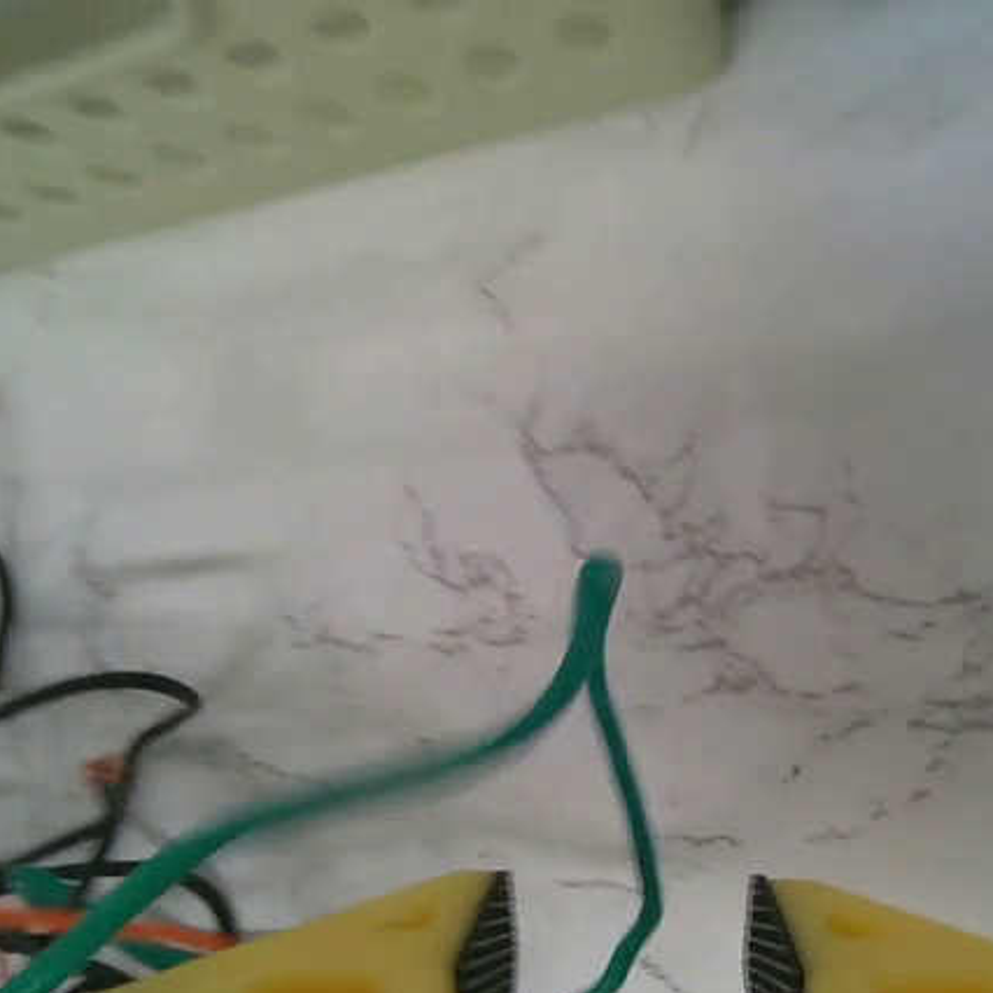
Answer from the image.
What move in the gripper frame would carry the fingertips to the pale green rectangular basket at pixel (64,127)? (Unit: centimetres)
left 8.7 cm, up 7.2 cm, forward 8.5 cm
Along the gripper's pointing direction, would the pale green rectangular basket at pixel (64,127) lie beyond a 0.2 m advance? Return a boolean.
false
